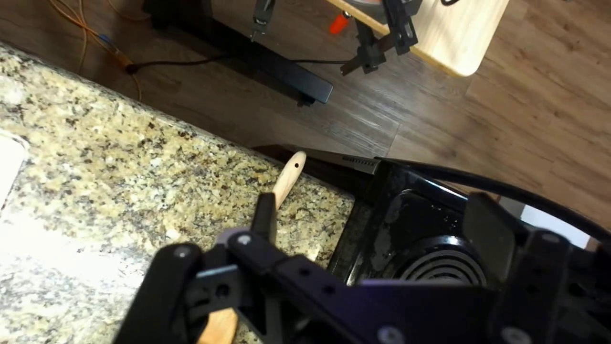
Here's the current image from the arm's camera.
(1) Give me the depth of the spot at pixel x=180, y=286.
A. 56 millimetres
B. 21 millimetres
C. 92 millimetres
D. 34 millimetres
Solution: C
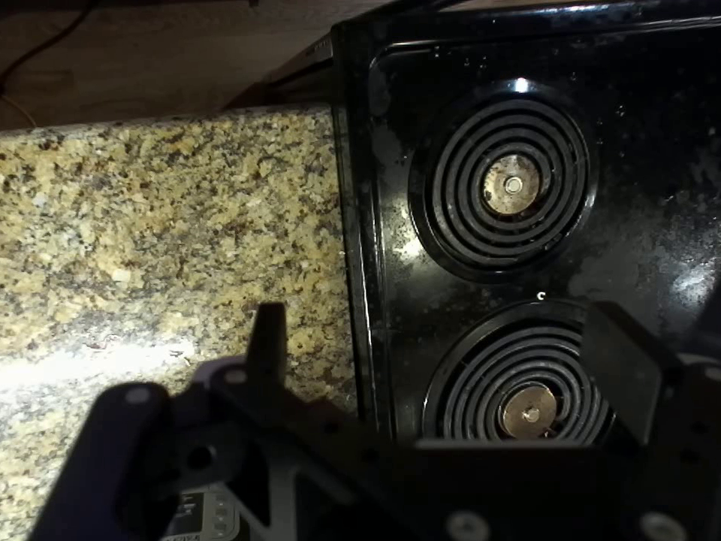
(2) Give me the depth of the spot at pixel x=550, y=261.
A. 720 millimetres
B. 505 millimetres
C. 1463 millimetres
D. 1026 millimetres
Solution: B
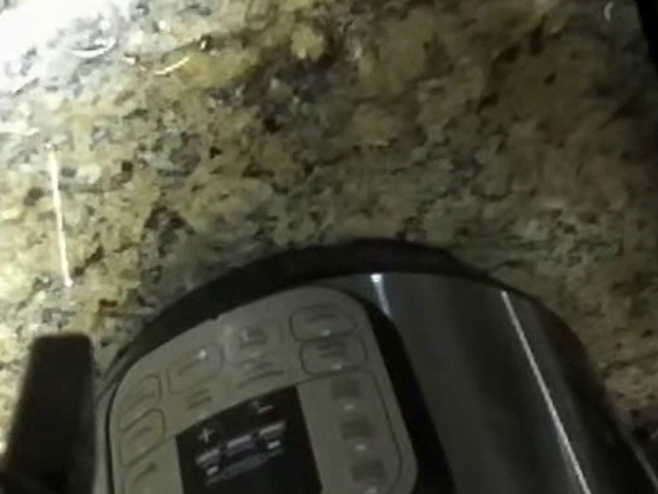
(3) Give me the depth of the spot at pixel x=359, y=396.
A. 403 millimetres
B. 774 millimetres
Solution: A
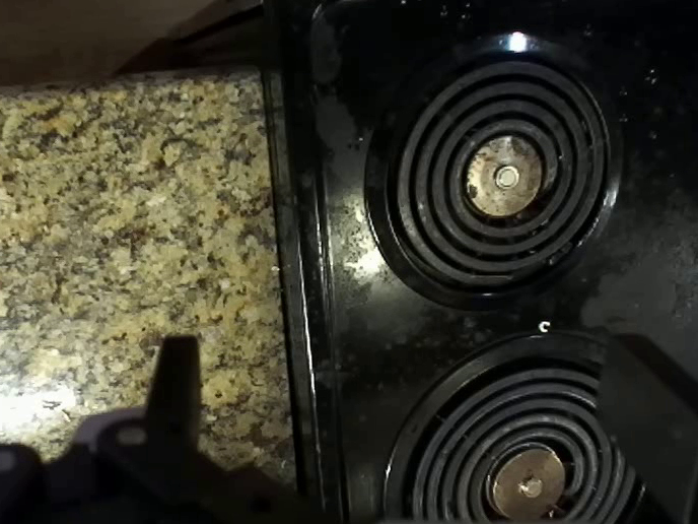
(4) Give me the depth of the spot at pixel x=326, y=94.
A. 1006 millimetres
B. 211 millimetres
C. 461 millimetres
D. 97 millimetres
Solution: C
